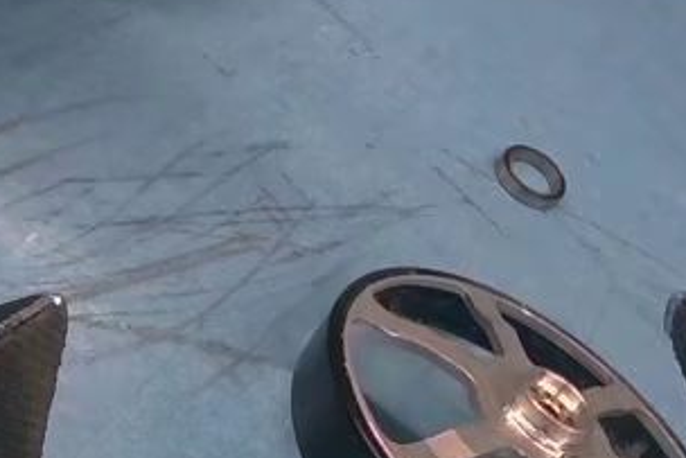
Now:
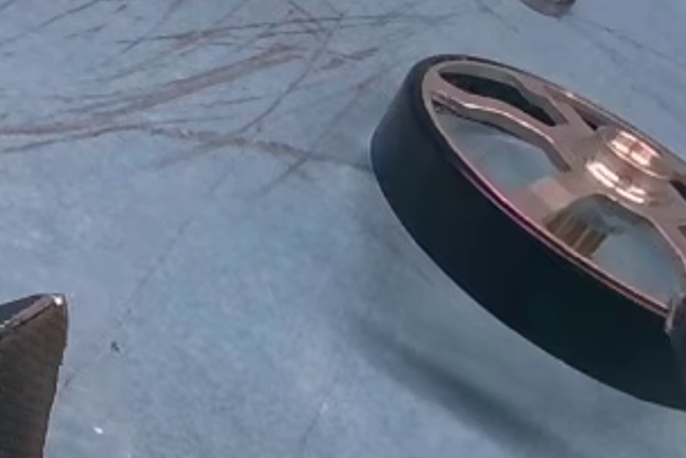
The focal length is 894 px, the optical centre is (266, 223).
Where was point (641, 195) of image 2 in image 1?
[557, 448]
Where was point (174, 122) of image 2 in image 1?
[115, 315]
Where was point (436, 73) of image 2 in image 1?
[371, 293]
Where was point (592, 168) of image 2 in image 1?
[508, 415]
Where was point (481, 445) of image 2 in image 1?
out of view
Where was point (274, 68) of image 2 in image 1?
[229, 259]
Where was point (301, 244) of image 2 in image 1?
[217, 454]
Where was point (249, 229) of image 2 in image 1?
[167, 434]
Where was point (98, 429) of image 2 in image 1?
out of view
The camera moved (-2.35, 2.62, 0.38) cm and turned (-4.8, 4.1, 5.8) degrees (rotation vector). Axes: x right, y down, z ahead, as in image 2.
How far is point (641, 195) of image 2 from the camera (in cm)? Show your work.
In image 1: (557, 448)
Lens distortion: small
Corrected for the turn = (557, 448) rotated by (4.8, -4.1, -5.8) degrees = (500, 340)
Disparity in y = 340 - 195 = 145 px
Pixels from centre = 340 - 223 = 117 px
Depth = (focal length * move down - pixels from centre * move ahead) / disparity = (894 * 2.62 - 117 * 0.38) / 145 = (2342.28 - 44.46) / 145 = 2297.82 / 145 = 15.8 cm
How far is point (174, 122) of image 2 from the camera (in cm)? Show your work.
In image 1: (115, 315)
Lens distortion: small
Corrected for the turn = (115, 315) rotated by (4.8, -4.1, -5.8) degrees = (56, 259)
Disparity in y = 259 - 122 = 137 px
Pixels from centre = 259 - 223 = 36 px
Depth = (focal length * move down - pixels from centre * move ahead) / disparity = (894 * 2.62 - 36 * 0.38) / 137 = (2342.28 - 13.68) / 137 = 2328.6 / 137 = 17.0 cm
